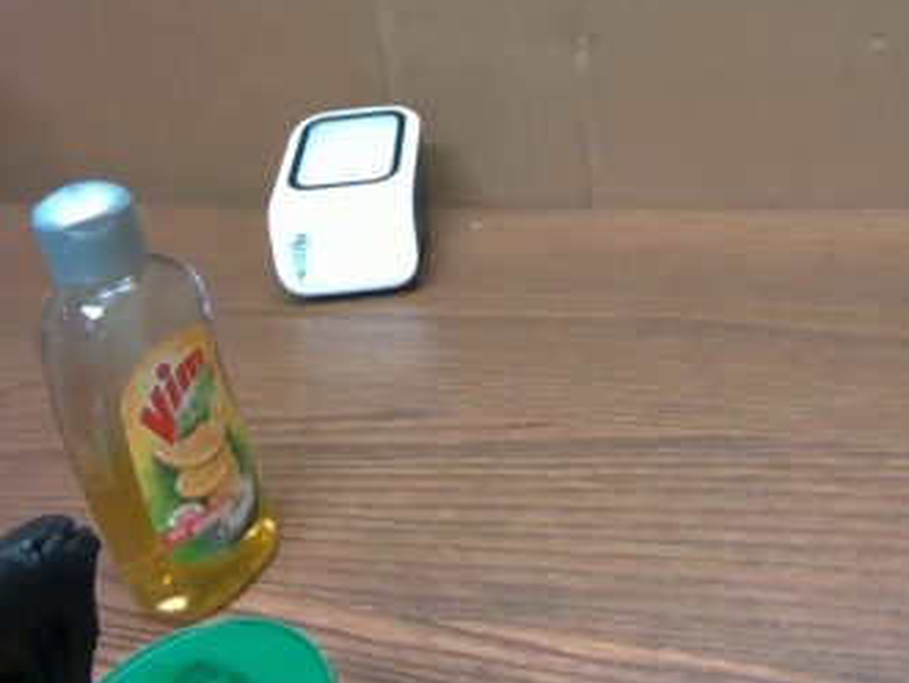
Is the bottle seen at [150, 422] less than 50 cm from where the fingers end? yes
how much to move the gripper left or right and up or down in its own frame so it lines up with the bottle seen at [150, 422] 14.2 cm to the left, then 11.3 cm down
